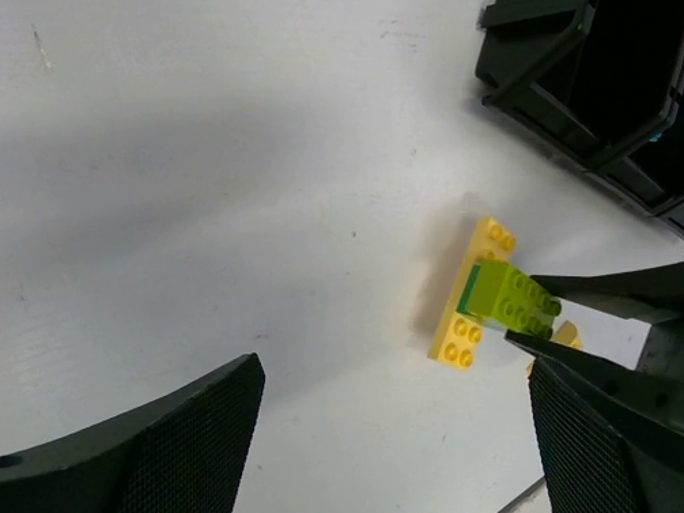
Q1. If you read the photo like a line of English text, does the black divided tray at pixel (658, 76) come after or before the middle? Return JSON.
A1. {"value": "after"}

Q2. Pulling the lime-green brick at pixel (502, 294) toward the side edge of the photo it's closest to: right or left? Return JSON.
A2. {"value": "right"}

